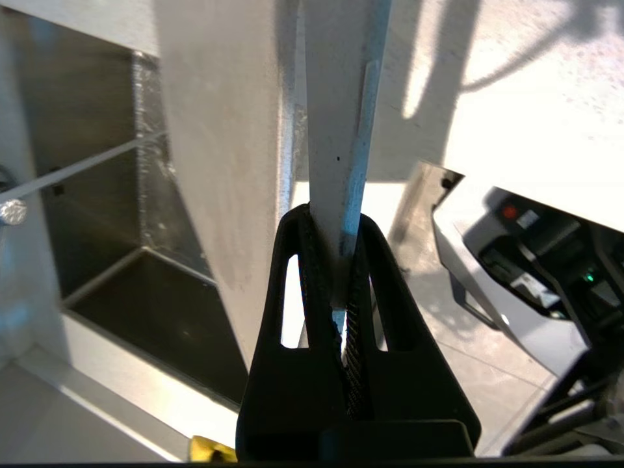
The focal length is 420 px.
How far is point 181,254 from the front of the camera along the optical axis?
0.946 meters

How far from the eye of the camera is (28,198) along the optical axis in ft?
2.150

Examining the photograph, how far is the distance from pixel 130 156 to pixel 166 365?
0.408 m

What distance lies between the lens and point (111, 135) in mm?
732

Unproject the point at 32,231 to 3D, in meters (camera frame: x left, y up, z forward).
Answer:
(0.478, 0.004, 0.684)

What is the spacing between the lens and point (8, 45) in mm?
503

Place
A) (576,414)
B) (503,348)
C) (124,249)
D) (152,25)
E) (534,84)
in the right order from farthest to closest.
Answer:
1. (503,348)
2. (124,249)
3. (576,414)
4. (152,25)
5. (534,84)

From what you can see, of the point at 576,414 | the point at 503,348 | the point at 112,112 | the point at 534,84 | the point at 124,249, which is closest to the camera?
the point at 534,84

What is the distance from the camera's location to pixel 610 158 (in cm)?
29.4

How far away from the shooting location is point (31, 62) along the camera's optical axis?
1.774 ft

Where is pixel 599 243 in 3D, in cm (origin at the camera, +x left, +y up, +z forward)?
(-57.3, -1.9, 85.2)

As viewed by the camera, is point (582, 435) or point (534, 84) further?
point (582, 435)

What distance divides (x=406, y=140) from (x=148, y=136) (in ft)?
2.037

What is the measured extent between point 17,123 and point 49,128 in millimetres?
49

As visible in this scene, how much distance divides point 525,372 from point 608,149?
1253 mm

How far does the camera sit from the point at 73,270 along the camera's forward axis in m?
0.788

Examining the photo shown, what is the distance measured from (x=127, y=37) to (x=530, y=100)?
1.249 feet

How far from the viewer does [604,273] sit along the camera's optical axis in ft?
2.680

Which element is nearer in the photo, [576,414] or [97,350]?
[576,414]

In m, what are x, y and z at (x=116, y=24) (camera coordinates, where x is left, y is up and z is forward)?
(0.202, 0.217, 0.418)

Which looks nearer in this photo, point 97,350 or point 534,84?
point 534,84

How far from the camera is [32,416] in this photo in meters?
0.840

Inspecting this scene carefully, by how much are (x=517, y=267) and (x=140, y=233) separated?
0.875 meters
